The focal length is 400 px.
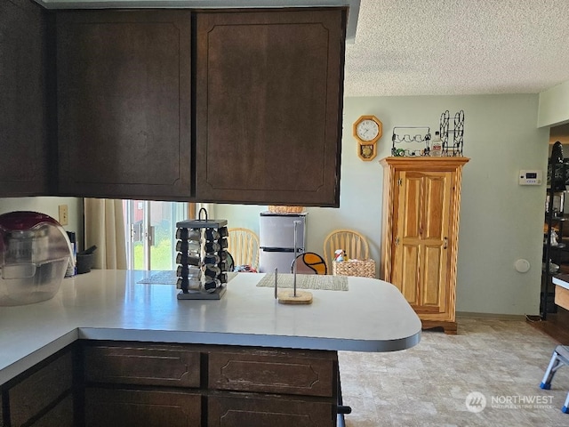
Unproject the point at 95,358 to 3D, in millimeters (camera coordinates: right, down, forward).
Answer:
(-671, 513, 1433)

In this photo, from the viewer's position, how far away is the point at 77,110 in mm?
1772

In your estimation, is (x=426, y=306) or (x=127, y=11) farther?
(x=426, y=306)

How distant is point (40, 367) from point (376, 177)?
3.84 meters

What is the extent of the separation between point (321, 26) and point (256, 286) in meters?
1.20

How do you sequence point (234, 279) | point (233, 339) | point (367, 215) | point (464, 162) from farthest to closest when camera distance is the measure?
point (367, 215)
point (464, 162)
point (234, 279)
point (233, 339)

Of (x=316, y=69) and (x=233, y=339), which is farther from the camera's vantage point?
(x=316, y=69)

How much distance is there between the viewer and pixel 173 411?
1423mm

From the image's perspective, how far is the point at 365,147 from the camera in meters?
4.49

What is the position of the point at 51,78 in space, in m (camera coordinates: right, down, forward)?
(-1.02, -0.59, 1.76)

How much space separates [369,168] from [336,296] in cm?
293

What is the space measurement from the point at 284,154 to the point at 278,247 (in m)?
2.47

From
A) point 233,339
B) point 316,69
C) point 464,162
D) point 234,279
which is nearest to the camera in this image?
point 233,339

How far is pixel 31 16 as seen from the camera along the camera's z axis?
1.66 m

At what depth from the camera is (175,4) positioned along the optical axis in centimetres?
168

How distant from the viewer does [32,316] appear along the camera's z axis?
4.95 ft

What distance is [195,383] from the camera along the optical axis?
141 centimetres

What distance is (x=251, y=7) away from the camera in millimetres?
1667

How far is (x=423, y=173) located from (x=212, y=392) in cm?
310

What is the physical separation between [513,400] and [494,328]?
1.53 metres

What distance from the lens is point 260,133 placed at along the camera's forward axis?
5.56ft

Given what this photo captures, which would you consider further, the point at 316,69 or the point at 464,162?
the point at 464,162

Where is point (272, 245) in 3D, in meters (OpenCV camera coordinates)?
(-0.12, 0.33, 4.09)
